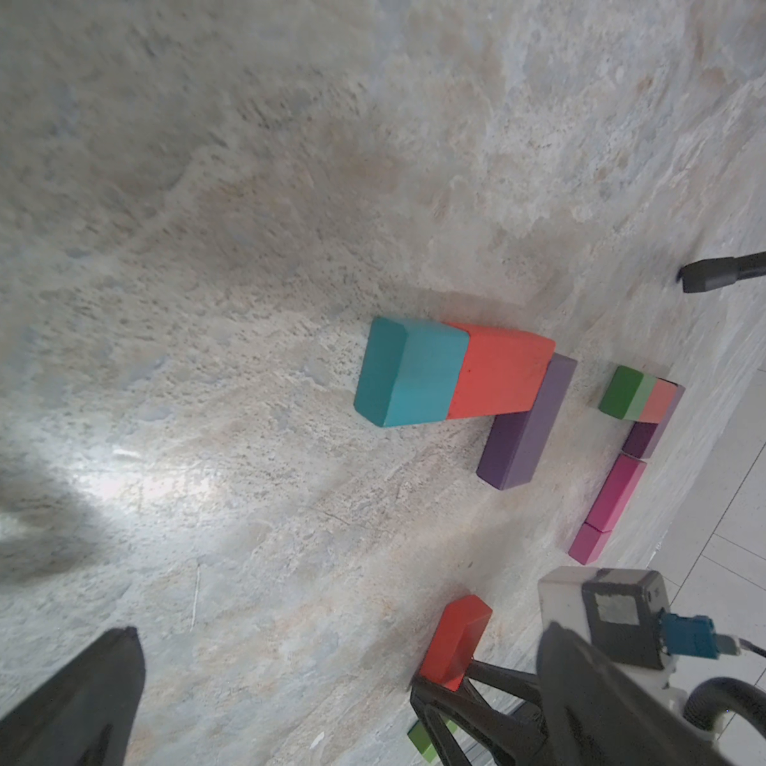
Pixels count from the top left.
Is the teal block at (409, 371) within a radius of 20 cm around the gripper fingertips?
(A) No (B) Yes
(B) Yes
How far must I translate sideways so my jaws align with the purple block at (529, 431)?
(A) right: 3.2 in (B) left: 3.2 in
(A) right: 3.2 in
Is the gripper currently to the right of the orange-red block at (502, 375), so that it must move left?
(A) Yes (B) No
(B) No
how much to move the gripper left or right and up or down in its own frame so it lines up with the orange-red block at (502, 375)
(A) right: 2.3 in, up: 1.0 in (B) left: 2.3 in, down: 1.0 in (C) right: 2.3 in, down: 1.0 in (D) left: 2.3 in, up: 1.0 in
(A) right: 2.3 in, up: 1.0 in
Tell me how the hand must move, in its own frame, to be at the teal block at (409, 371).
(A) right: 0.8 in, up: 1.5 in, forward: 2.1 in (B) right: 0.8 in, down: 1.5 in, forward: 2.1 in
(A) right: 0.8 in, up: 1.5 in, forward: 2.1 in
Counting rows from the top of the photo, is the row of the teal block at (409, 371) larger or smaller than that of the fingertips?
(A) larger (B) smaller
(B) smaller
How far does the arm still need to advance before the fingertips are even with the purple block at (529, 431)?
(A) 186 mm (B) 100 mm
(B) 100 mm
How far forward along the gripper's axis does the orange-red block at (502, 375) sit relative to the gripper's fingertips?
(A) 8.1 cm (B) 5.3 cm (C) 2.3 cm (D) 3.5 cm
(A) 8.1 cm
